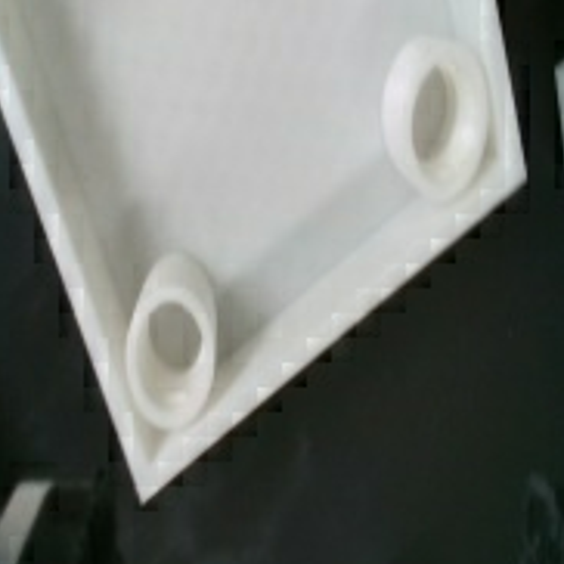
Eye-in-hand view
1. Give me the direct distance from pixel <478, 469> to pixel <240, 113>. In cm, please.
15.3 centimetres
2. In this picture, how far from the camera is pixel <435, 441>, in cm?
23.9 centimetres
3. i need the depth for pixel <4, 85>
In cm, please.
16.4 centimetres
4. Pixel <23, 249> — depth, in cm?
20.2 centimetres
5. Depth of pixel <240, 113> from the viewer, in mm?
201 millimetres
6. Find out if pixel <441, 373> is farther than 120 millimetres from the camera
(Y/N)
Y
